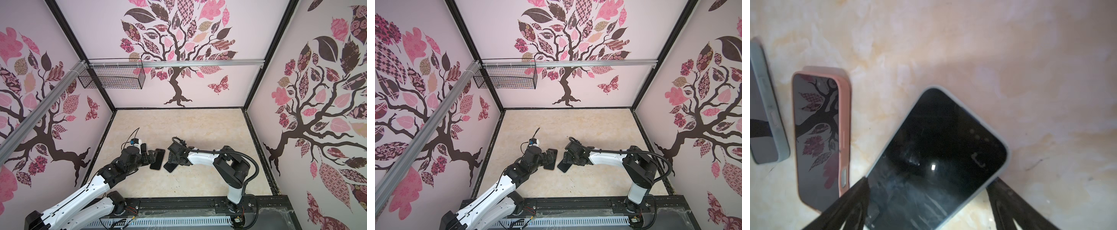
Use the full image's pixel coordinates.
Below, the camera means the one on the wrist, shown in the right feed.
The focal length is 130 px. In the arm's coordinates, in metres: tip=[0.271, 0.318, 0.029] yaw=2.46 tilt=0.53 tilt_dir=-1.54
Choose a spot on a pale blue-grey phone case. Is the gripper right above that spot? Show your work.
Pale blue-grey phone case: at (936, 155)
Spot straight below the gripper: (929, 177)
Gap right in the image: about 0.005 m
Gap up in the image: about 0.017 m
Image right, in the arm's axes = (cos(yaw), sin(yaw)) = (cos(2.46), sin(2.46)) = (-0.777, 0.630)
Image up, in the arm's axes = (-sin(yaw), cos(yaw)) = (-0.630, -0.777)
Move = gap right * image right + gap up * image up = 0.005 * (-0.777, 0.630) + 0.017 * (-0.630, -0.777) = (-0.015, -0.010) m
New position = tip + move = (0.271, 0.318) + (-0.015, -0.010) = (0.256, 0.308) m
Distance to move = sqrt((-0.015)^2 + (-0.010)^2) = 0.018 m
Lined up (within 0.02 m)? 0.018 < 0.02, so yes
